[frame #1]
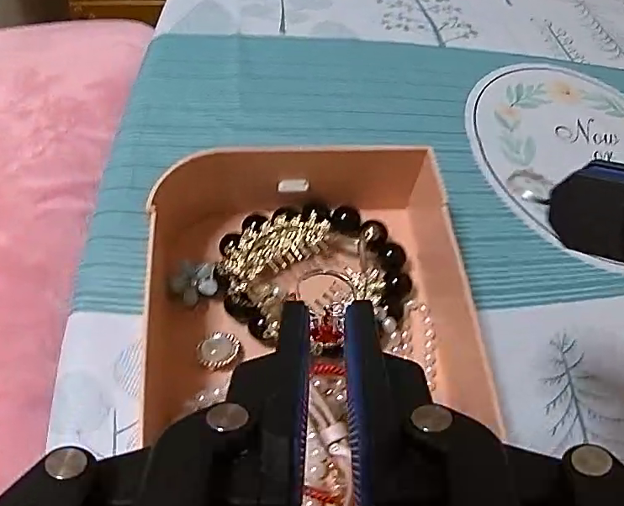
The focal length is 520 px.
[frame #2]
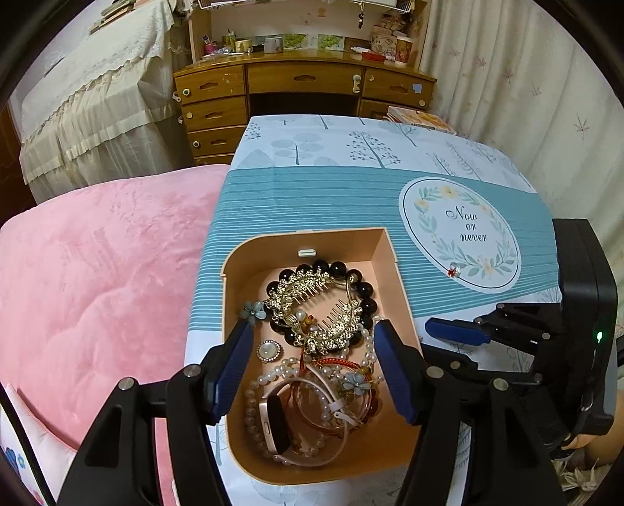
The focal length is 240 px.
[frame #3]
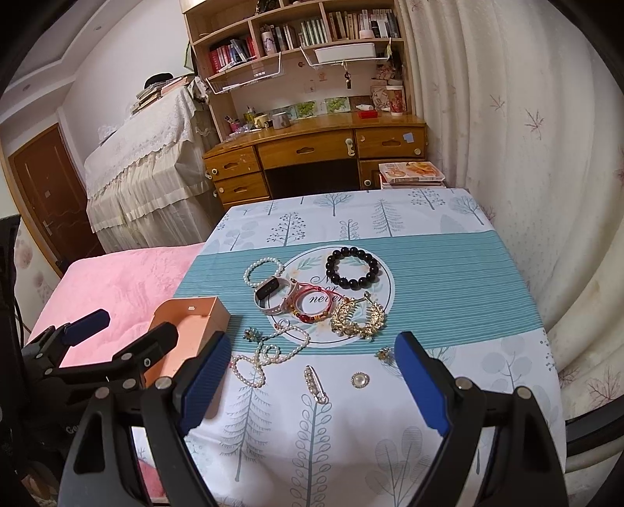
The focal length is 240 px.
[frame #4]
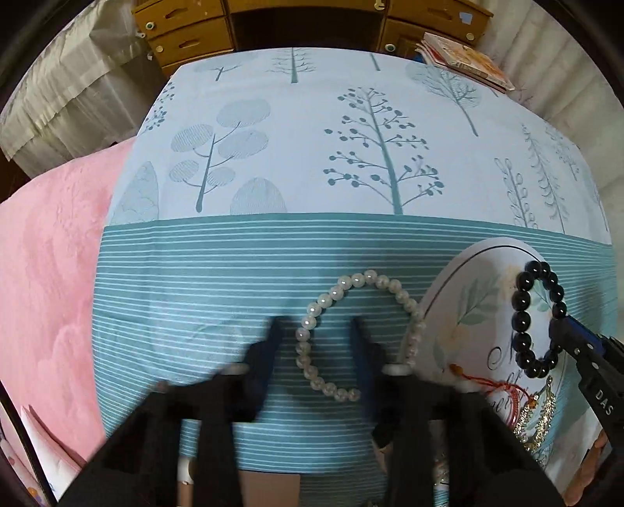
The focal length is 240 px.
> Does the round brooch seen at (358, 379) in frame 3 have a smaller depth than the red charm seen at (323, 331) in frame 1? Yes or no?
no
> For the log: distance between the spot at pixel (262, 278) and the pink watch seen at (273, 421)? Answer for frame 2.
12.2 centimeters
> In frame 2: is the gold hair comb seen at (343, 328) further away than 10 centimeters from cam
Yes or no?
yes
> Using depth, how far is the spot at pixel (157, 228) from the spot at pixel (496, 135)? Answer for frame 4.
29.8 centimeters
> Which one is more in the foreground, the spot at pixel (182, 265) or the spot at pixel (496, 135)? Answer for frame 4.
the spot at pixel (182, 265)
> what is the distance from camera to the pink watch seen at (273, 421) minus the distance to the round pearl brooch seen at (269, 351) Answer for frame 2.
-4.3 centimeters
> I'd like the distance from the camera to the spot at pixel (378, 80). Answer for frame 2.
78.1 centimeters
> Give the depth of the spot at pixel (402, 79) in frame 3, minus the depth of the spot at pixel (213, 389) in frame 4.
93.2 centimeters
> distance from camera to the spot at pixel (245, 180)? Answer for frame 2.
30.2 centimeters
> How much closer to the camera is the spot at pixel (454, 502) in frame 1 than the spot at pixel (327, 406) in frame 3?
17.8 centimeters
